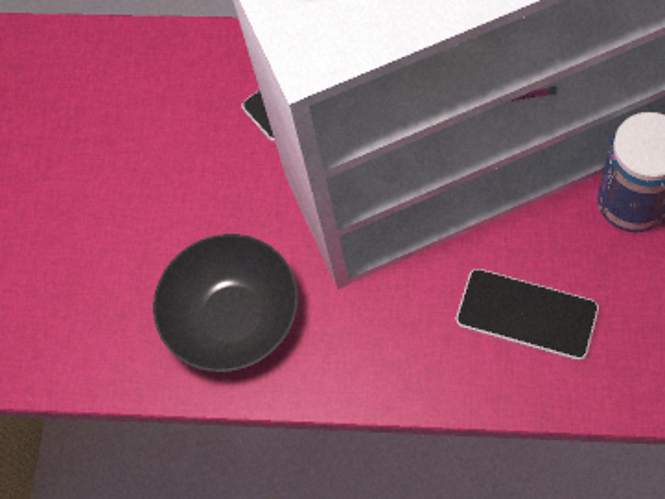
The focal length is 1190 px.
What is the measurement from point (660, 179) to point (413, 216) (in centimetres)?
29.8

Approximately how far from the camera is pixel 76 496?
2.12m

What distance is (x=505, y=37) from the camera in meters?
1.17

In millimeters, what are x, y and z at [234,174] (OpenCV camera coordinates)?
(-120, -93, 1480)

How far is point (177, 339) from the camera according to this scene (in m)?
1.38

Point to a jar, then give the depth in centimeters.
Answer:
(641, 172), 126.3 centimeters

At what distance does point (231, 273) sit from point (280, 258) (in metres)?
0.08

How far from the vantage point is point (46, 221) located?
1.48 meters

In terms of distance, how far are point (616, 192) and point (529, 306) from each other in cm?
16.4

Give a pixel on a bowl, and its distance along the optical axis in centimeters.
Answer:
(225,302), 141.3 centimeters

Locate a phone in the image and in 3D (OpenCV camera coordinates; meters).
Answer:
[527,313], at (0.224, 0.074, 1.367)

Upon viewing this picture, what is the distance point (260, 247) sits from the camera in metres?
1.39

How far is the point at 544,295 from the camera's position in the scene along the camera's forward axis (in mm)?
1374

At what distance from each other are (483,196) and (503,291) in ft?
0.40

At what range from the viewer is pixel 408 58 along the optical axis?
101.0cm

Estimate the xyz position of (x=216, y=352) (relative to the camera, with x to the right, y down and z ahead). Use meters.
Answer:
(-0.133, 0.118, 1.385)

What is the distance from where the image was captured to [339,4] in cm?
103.1
